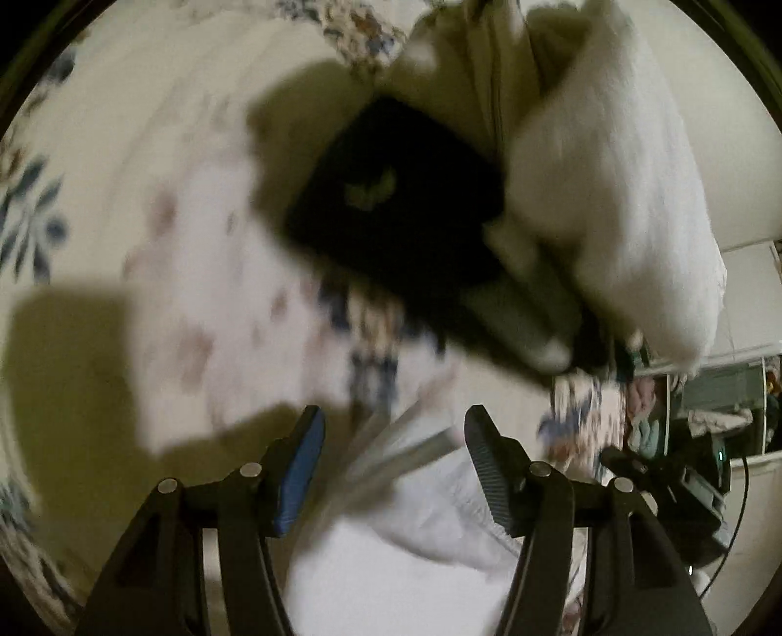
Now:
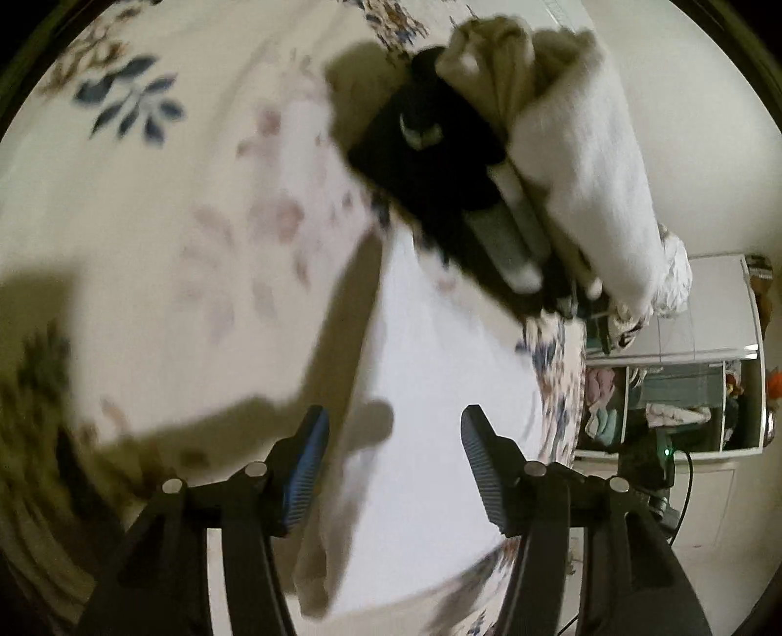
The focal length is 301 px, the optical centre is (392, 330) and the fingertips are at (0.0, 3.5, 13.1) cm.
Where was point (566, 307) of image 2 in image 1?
[603, 373]
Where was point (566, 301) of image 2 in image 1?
[602, 368]
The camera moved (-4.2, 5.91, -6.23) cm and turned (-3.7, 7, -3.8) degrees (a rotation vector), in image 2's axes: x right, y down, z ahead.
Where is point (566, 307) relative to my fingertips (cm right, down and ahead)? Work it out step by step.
Match in image 1: (603, 373)
Lens distortion: too large to triangulate
Depth ≈ 28.8 cm
Right of the camera ≈ 19.0 cm
Down from the camera ≈ -2.5 cm
From the fingertips = (right, down, depth) - fingertips = (19.0, -2.5, 28.8) - (0.0, 3.5, 13.1) = (19.0, -6.0, 15.7) cm
Would closing now pinch that exact spot? no
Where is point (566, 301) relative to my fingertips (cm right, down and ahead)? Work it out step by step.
Match in image 1: (602, 368)
Lens distortion: too large to triangulate
Depth ≈ 27.9 cm
Right of the camera ≈ 18.3 cm
Down from the camera ≈ -3.1 cm
From the fingertips = (right, down, depth) - fingertips = (18.3, -3.1, 27.9) - (0.0, 3.5, 13.1) = (18.3, -6.6, 14.8) cm
Would closing now pinch that exact spot? no
